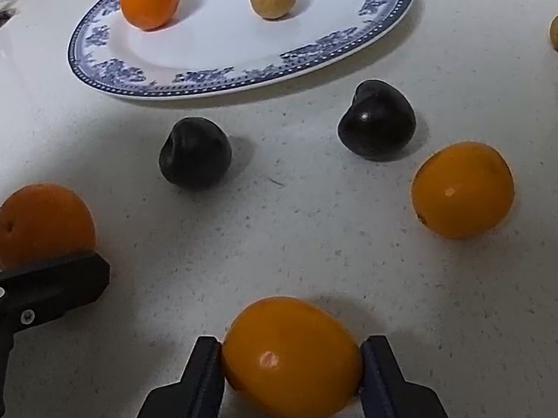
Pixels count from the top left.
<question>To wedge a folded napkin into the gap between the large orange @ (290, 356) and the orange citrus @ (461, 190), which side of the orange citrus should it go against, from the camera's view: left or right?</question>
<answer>left</answer>
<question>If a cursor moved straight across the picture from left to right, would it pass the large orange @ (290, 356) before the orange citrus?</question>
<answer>yes</answer>
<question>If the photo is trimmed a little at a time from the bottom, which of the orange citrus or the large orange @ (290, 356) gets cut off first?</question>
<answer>the large orange</answer>
